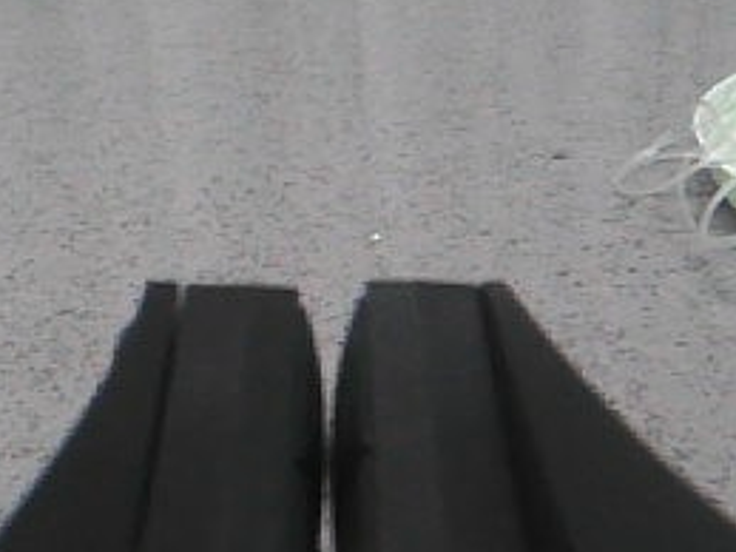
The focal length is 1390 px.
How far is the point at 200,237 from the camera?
0.430 metres

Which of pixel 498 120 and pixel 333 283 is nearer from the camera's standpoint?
pixel 333 283

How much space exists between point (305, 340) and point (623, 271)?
0.976ft

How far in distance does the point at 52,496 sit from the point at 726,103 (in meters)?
0.407

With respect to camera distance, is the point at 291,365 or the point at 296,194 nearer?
the point at 291,365

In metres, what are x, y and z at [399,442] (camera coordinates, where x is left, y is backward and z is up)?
(-0.002, -0.097, -0.011)

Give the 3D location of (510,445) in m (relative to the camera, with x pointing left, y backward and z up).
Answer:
(-0.009, -0.097, -0.011)

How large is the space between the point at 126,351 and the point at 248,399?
0.039ft

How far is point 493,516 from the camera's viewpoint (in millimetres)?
91

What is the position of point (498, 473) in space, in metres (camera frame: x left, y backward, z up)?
(-0.009, -0.095, -0.013)

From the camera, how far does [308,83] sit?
566mm

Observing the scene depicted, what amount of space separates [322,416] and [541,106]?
1.418 ft

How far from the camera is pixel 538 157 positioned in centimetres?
47.7

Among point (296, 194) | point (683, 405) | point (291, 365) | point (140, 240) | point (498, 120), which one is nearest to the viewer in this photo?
point (291, 365)

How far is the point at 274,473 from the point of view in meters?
0.092

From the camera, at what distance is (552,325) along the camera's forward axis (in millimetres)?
369

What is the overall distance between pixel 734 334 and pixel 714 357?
13 millimetres

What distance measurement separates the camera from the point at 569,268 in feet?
1.312

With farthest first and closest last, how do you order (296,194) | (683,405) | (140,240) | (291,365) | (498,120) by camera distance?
(498,120) > (296,194) > (140,240) > (683,405) > (291,365)

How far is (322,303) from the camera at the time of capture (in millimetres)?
387

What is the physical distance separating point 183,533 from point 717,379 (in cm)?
27.4

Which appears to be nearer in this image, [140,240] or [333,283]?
[333,283]

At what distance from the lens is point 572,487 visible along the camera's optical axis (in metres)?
0.087
